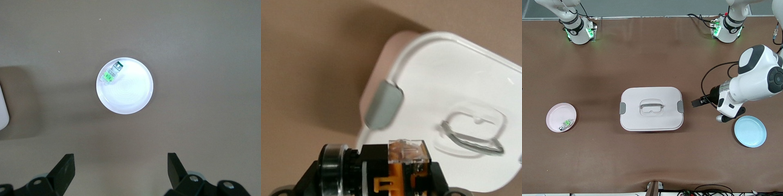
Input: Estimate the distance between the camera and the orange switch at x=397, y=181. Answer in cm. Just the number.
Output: 13.3
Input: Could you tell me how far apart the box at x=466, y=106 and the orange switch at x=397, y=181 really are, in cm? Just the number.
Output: 24.0
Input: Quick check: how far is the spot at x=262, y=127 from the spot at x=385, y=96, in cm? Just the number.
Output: 27.1
